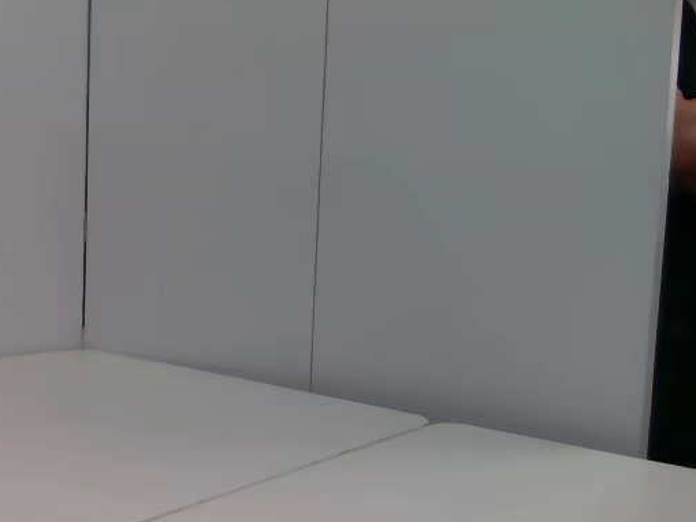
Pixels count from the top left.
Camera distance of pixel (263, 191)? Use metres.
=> Around 1.032 metres.
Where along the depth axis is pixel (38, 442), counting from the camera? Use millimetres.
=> 717 millimetres, roughly.
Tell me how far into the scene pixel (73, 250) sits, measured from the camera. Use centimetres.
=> About 117.1 centimetres.
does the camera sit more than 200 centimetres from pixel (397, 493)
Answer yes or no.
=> no
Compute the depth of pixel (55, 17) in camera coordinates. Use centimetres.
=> Approximately 113.0 centimetres.
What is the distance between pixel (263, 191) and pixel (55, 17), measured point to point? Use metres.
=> The distance is about 0.394 metres.
